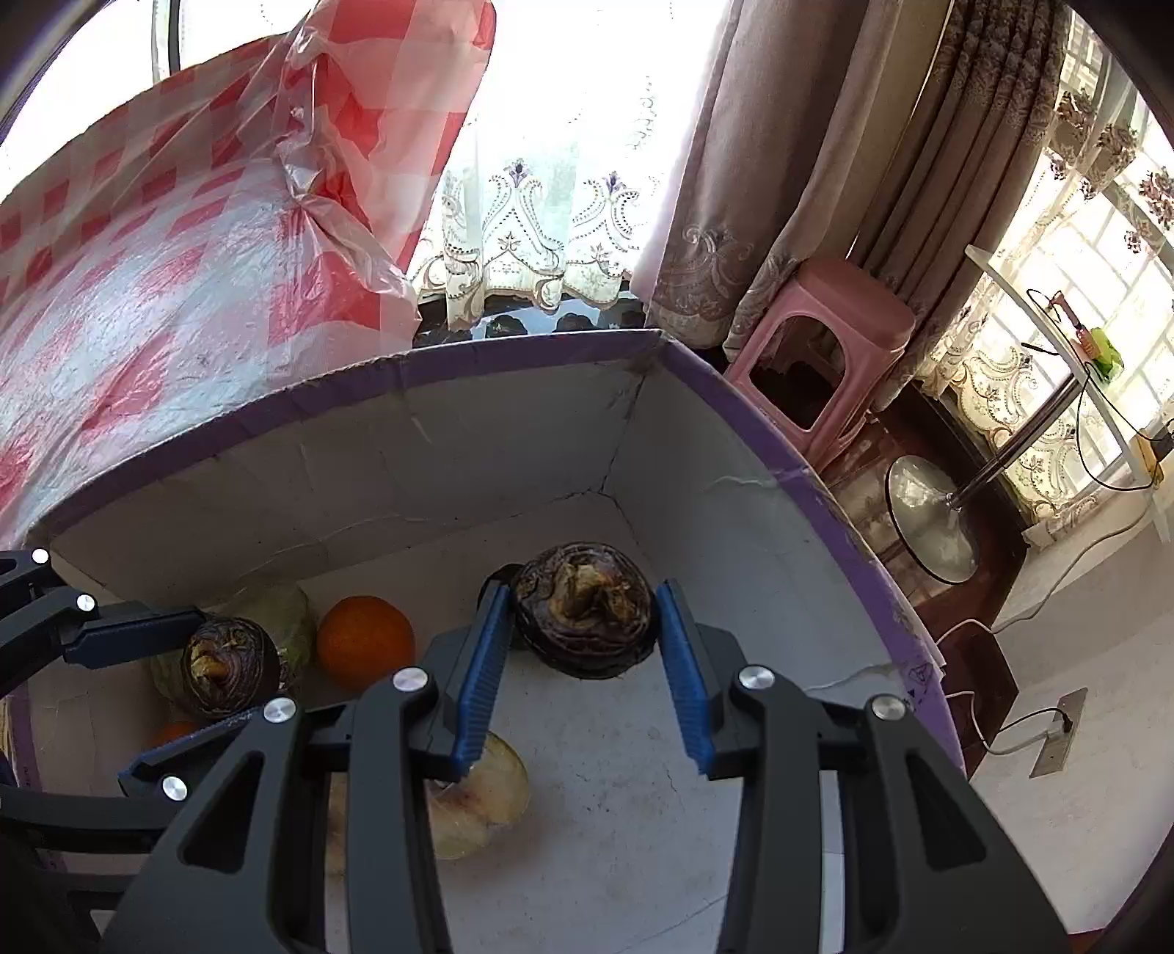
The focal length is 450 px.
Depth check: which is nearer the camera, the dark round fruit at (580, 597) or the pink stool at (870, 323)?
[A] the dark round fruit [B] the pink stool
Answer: A
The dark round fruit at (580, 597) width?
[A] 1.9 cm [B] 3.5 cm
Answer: B
